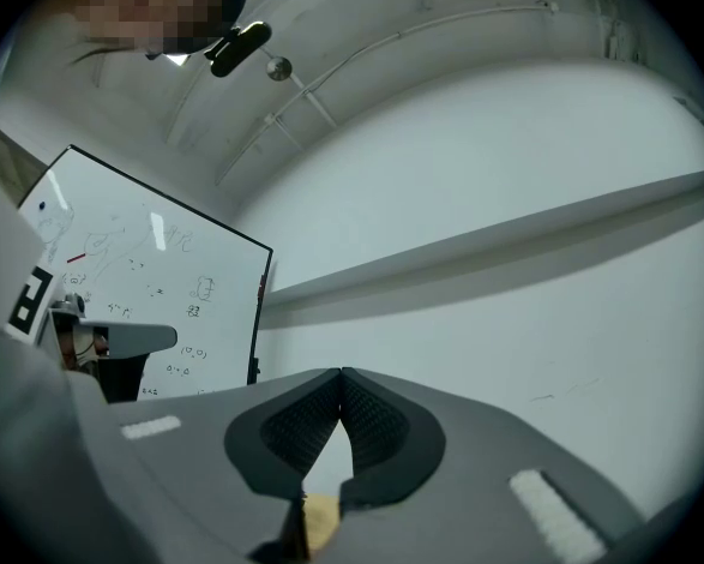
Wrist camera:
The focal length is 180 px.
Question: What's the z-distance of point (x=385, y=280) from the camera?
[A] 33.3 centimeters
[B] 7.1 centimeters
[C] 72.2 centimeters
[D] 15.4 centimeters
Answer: C

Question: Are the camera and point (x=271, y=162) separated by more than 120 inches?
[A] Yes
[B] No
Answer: B

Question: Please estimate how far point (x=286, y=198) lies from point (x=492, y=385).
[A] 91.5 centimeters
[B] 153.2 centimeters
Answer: B

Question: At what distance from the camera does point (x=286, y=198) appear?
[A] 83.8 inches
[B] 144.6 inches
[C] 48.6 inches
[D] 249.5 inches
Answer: C

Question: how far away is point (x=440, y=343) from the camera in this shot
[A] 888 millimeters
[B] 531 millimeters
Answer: B

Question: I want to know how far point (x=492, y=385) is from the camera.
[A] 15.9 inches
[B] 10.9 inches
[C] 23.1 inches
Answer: A

